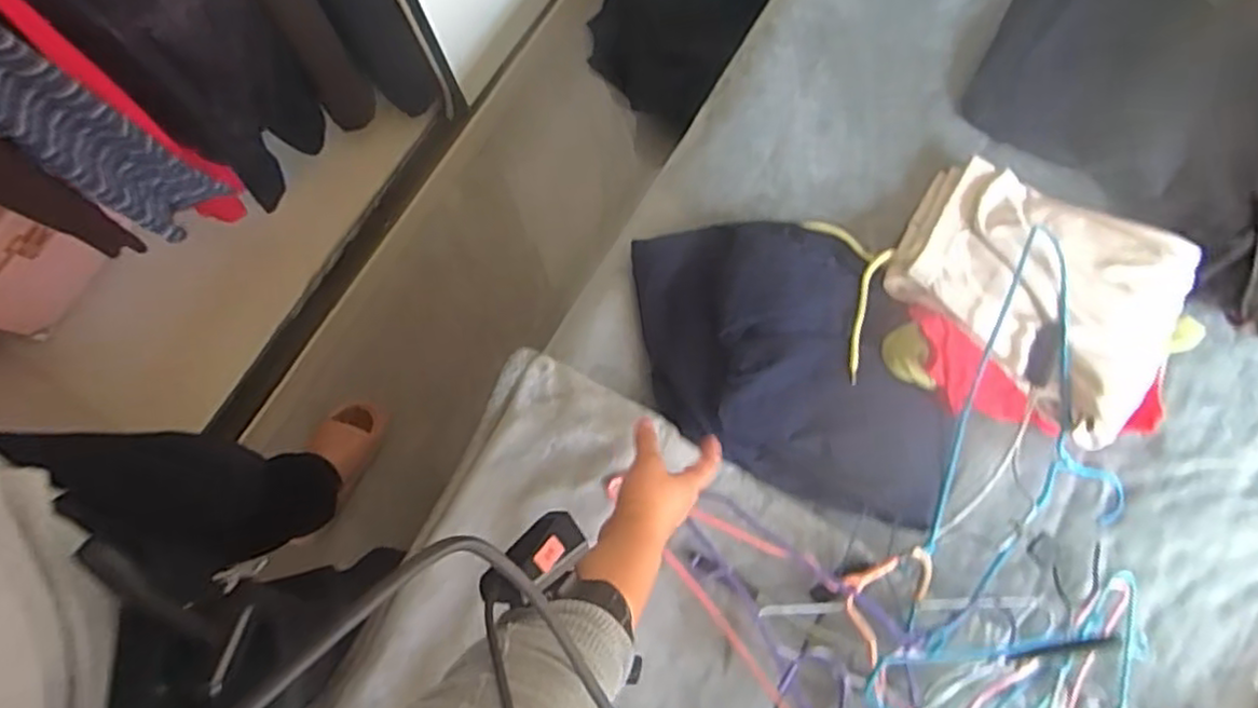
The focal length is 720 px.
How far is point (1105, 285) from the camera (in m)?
0.76
